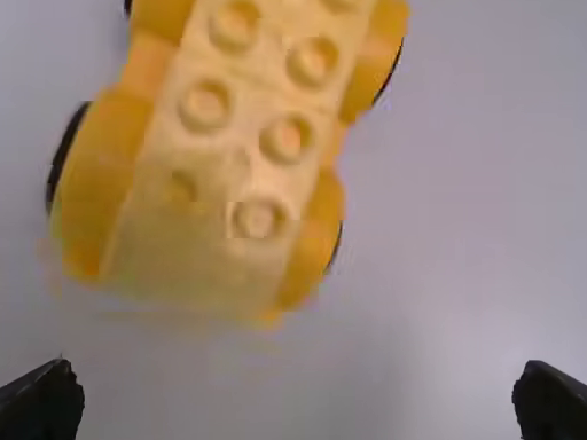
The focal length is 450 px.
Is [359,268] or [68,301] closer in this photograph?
[68,301]

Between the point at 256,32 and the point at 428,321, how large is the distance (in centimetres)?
10.0

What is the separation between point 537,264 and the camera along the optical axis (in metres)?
0.15

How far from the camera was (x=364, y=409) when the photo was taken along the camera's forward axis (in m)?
0.13

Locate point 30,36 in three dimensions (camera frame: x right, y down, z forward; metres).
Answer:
(-0.062, -0.043, 0.104)

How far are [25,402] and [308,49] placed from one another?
0.265 ft

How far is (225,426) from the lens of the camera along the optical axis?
119 millimetres

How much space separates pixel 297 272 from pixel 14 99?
3.06 inches

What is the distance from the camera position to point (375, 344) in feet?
0.43

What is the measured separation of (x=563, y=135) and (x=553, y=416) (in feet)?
0.35

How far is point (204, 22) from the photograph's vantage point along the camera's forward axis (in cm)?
7.8

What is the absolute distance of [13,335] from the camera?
103mm

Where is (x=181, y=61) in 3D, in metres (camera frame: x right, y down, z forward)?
(-0.019, -0.027, 0.077)

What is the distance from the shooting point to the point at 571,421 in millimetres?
76

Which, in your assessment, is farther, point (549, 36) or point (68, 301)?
point (549, 36)

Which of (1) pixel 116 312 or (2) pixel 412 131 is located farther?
(2) pixel 412 131

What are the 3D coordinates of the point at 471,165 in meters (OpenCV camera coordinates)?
(0.057, -0.017, 0.142)

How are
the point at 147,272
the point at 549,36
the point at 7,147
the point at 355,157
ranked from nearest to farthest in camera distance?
the point at 147,272, the point at 7,147, the point at 355,157, the point at 549,36

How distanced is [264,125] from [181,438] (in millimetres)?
85

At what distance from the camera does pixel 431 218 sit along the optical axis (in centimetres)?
13.8

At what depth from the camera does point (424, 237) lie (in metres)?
0.14

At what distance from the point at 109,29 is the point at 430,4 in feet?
0.31

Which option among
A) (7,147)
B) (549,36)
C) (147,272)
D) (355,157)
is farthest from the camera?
(549,36)
